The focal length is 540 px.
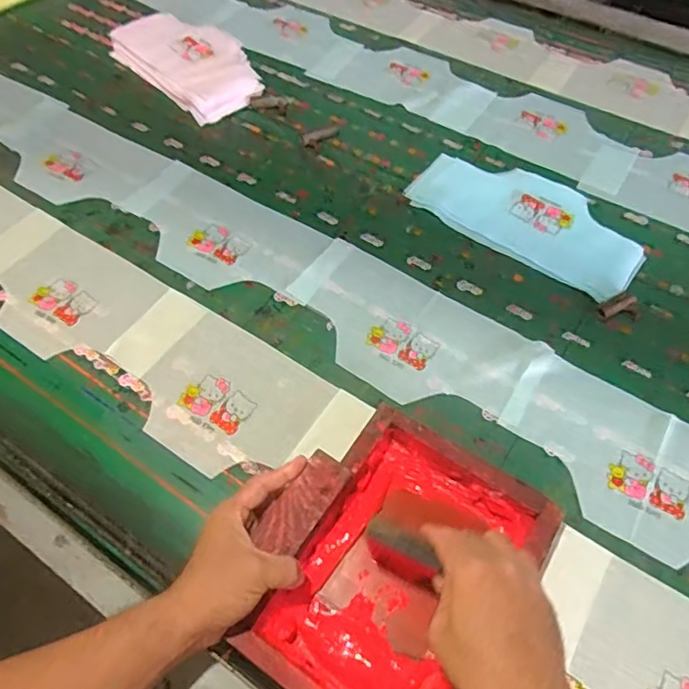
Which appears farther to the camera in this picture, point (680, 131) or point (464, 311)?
point (680, 131)

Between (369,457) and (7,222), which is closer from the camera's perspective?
(369,457)

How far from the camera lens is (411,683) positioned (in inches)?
19.10

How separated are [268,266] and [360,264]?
127 mm

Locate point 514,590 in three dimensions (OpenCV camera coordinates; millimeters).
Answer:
(120, 174, 384)

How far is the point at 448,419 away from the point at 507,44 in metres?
0.842

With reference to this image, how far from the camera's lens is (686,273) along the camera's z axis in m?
0.749

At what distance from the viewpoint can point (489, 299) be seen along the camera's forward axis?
71.5 cm

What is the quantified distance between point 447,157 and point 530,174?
13.3 centimetres

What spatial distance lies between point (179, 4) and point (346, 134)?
1.914 ft

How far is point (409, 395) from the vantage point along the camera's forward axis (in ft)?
2.085

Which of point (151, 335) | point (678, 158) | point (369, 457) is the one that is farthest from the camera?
point (678, 158)

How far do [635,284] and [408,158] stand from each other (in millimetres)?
399

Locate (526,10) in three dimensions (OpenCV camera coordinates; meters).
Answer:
(0.384, -0.707, 1.138)

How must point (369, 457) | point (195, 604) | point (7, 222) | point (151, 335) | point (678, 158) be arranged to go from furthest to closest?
1. point (678, 158)
2. point (7, 222)
3. point (151, 335)
4. point (369, 457)
5. point (195, 604)

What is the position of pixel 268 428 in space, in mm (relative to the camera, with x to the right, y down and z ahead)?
(-87, 95, 615)

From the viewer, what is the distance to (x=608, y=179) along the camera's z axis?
2.798ft

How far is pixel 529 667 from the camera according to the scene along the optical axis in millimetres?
354

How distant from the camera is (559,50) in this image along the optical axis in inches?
40.94

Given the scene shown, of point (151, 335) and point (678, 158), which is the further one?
point (678, 158)

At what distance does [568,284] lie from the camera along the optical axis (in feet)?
2.382

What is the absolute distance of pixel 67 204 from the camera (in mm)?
830

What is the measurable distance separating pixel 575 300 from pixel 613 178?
0.920 feet
